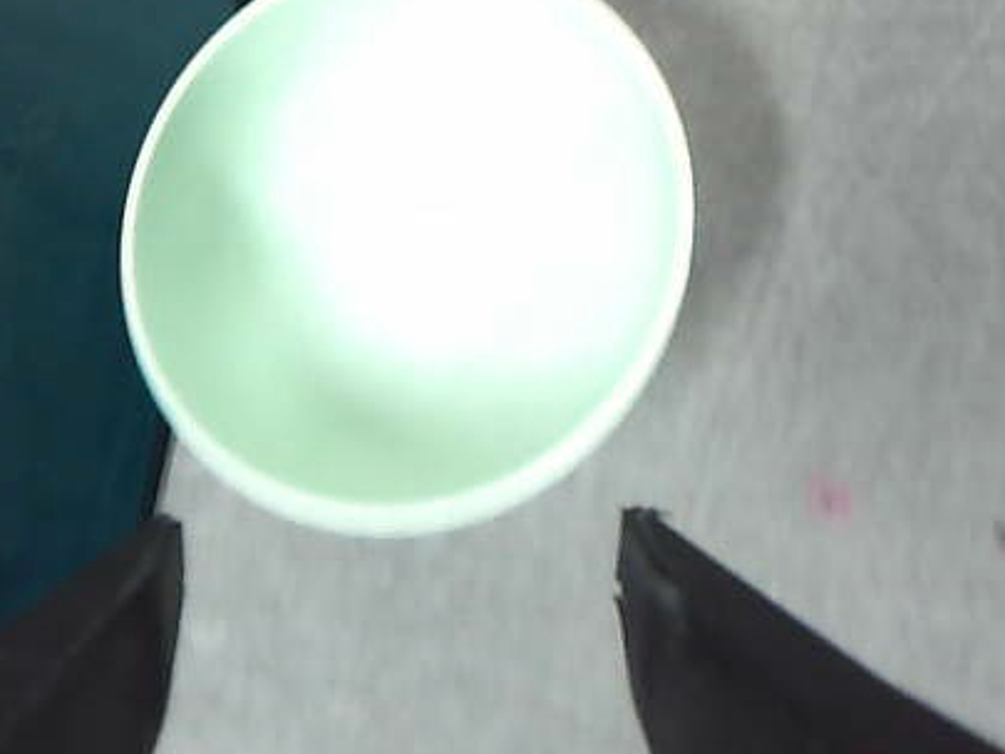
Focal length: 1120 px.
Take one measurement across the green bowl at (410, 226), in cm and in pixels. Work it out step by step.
Physical size ≈ 13.5 cm
Edge pixels: (122, 238), (691, 238)
Apparent size = 691 - 122 = 569 px
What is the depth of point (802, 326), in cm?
27.9
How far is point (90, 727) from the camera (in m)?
0.094
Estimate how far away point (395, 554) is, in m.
0.297
